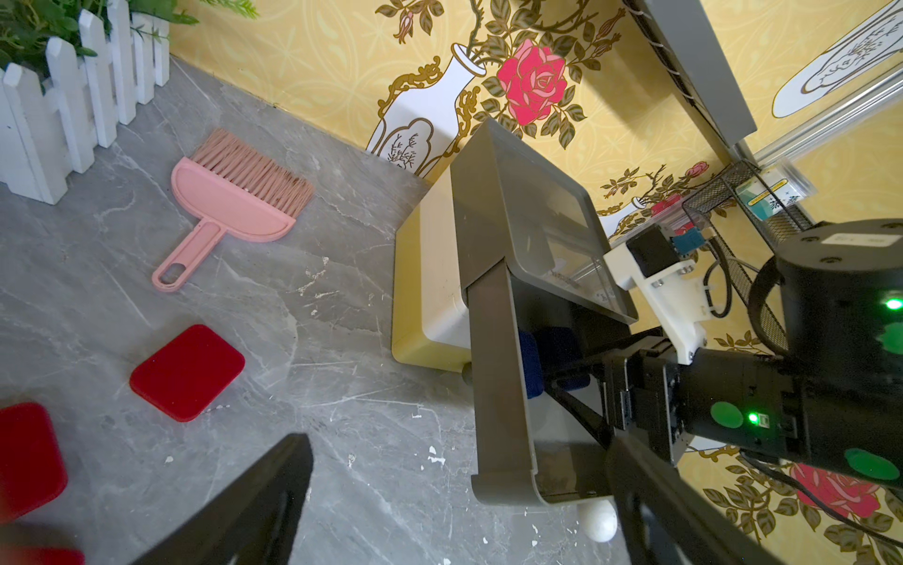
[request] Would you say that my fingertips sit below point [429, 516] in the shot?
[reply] No
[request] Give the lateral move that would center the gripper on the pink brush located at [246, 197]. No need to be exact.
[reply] Left 24 centimeters
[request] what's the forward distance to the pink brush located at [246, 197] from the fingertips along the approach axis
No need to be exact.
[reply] 30 centimeters
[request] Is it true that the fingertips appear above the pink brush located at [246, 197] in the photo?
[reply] No
